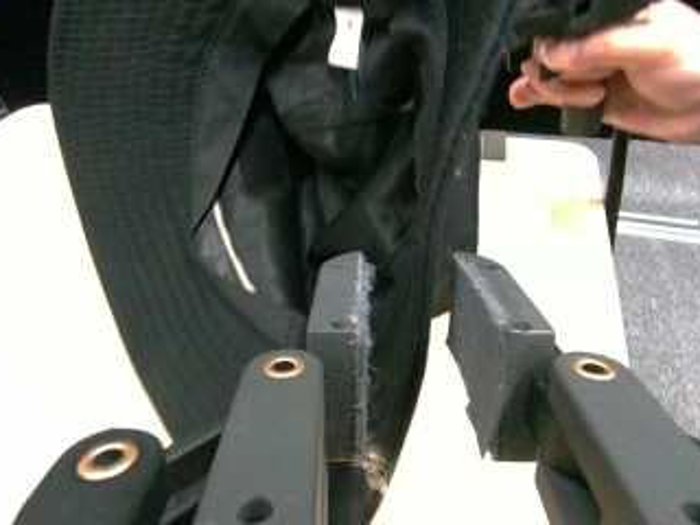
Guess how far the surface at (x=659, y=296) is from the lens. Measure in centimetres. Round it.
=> about 107 cm
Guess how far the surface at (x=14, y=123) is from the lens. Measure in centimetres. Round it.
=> about 51 cm
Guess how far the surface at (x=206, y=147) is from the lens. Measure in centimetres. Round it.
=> about 17 cm
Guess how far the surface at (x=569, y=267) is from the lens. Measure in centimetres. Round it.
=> about 30 cm
